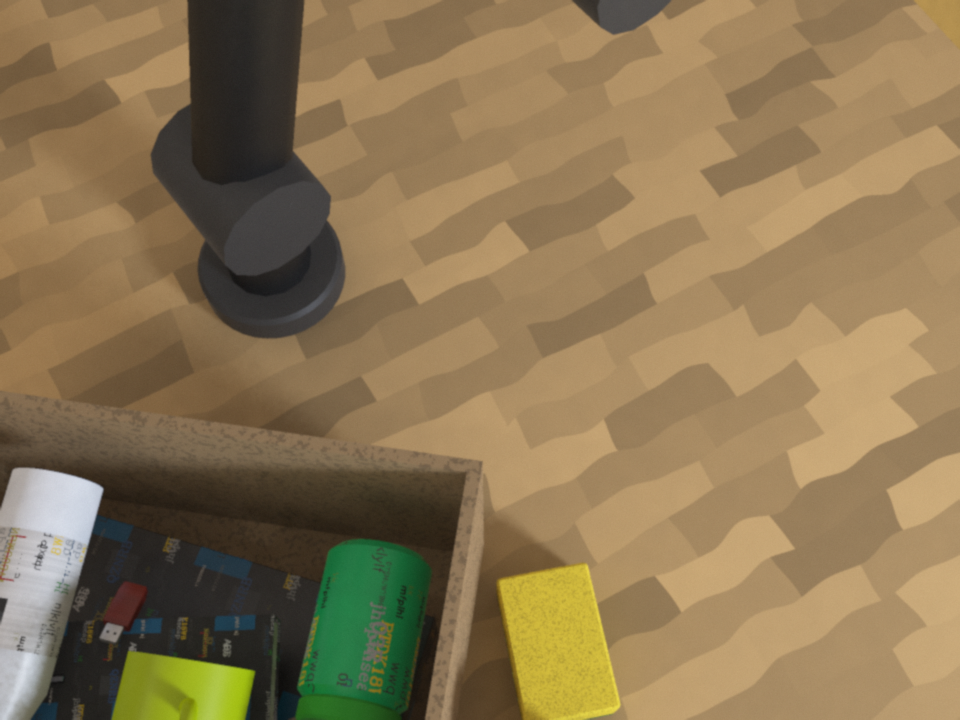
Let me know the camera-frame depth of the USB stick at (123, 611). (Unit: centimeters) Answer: Approximately 73 cm
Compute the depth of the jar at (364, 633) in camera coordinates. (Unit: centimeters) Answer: Approximately 68 cm
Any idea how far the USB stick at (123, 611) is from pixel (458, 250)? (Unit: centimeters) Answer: Approximately 46 cm
